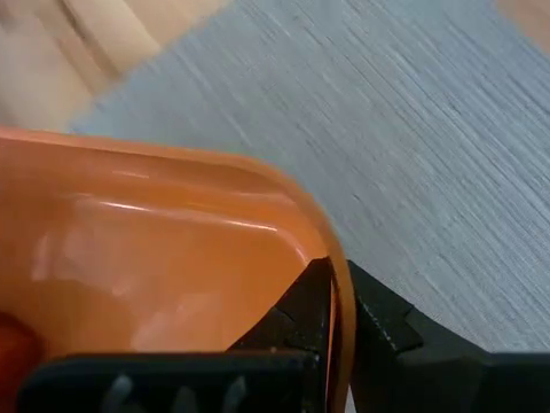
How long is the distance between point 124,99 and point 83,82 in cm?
4.1

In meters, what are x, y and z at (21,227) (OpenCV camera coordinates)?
(-0.113, 0.010, 0.172)

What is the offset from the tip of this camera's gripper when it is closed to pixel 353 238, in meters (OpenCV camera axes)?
(0.026, -0.003, 0.093)

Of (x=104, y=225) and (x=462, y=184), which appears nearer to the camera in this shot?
(x=104, y=225)

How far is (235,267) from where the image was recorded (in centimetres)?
15.5

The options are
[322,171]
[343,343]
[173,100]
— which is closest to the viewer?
[343,343]

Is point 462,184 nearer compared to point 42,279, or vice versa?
point 42,279

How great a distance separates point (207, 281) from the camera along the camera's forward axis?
0.516 ft

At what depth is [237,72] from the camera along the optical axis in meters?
0.243

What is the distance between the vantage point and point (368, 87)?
221 mm

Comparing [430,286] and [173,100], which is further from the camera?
[173,100]

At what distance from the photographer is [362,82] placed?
22.3 centimetres

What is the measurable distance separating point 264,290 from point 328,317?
8.4 cm

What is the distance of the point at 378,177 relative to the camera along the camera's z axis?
207 mm

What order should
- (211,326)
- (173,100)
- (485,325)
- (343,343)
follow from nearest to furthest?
(343,343), (211,326), (485,325), (173,100)

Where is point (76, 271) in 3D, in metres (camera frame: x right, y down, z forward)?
(-0.087, 0.029, 0.169)

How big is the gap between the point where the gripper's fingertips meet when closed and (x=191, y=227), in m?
0.073

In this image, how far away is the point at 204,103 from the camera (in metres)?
0.242

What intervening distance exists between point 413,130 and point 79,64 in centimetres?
24.0

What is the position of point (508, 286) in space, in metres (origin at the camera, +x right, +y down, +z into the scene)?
(0.119, 0.041, 0.180)

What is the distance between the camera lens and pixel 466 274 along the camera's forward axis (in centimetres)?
18.6

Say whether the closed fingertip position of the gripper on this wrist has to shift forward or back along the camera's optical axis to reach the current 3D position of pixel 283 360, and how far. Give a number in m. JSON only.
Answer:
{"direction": "back", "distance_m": 0.073}

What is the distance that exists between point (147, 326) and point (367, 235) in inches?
4.62

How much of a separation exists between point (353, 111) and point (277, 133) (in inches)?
1.85

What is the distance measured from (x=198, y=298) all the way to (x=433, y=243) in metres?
0.123

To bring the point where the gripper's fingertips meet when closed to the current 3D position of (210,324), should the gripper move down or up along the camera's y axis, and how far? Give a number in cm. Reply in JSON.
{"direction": "down", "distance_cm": 2.9}

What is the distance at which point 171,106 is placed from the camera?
0.247 metres
